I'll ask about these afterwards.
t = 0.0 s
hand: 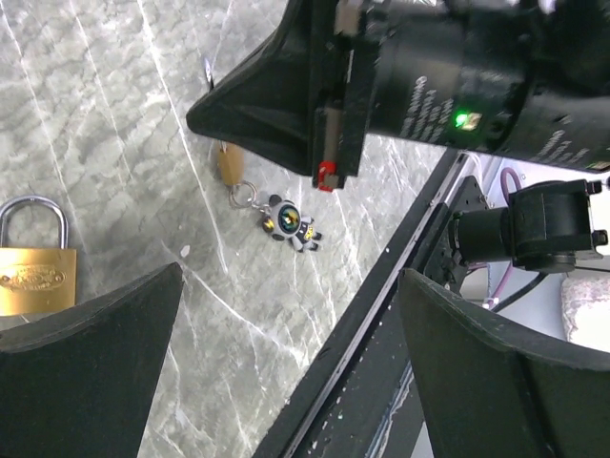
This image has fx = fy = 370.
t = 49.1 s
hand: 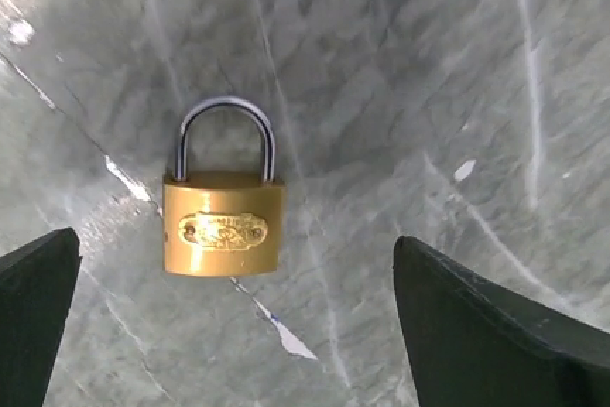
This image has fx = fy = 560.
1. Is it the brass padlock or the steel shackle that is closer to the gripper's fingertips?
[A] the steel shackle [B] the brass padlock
[B] the brass padlock
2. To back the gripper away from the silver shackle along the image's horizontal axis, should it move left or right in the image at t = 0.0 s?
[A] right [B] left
[A] right
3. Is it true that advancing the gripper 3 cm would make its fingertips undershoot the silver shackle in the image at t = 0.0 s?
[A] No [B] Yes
[B] Yes
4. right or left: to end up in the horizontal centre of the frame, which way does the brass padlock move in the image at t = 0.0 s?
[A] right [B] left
[A] right
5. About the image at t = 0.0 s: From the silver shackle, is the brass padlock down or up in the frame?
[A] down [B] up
[A] down
